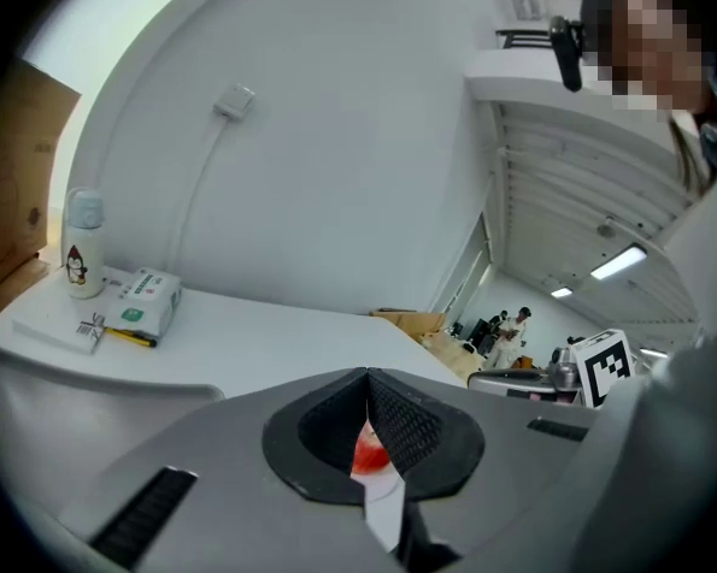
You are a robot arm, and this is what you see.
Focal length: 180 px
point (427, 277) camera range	1.5 m
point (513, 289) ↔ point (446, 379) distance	5.2 m
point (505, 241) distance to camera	3.0 m
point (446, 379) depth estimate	0.6 m
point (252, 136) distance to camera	0.4 m
